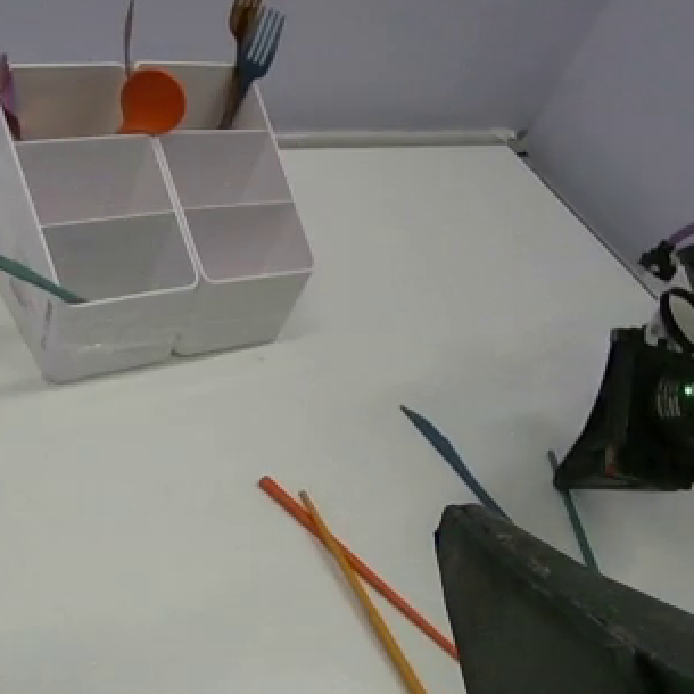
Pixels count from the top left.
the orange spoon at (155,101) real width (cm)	4.1
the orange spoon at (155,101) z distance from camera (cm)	55.5
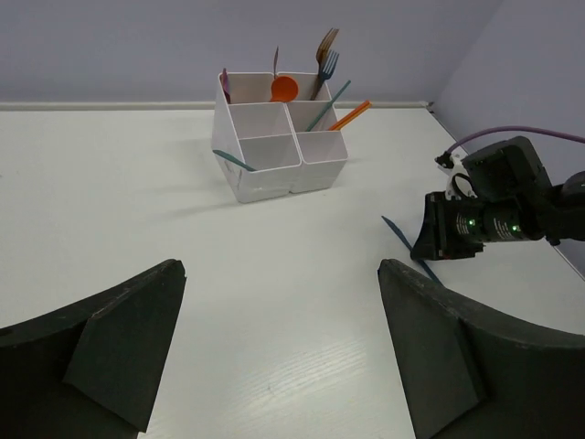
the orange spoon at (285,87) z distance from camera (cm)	54.2
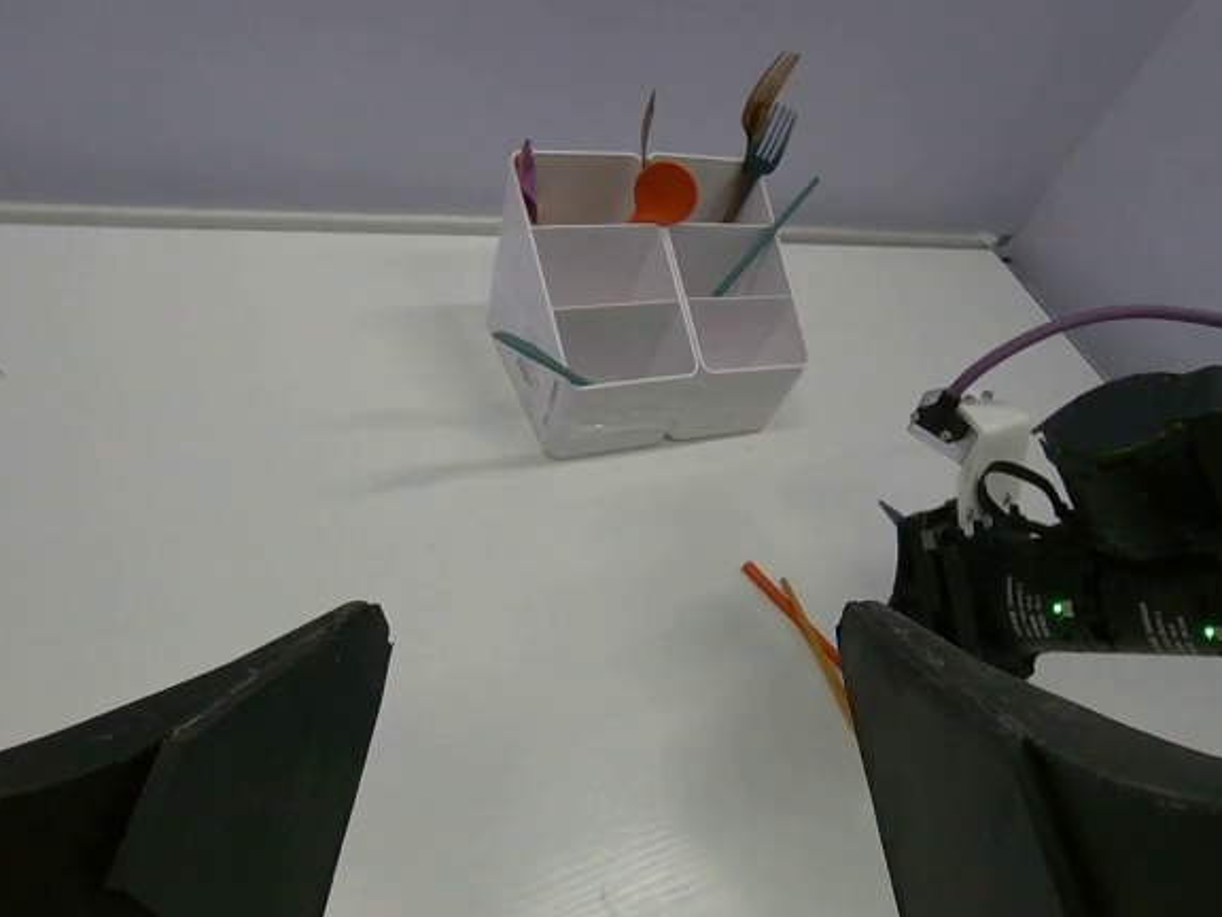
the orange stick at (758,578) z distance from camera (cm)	54.3
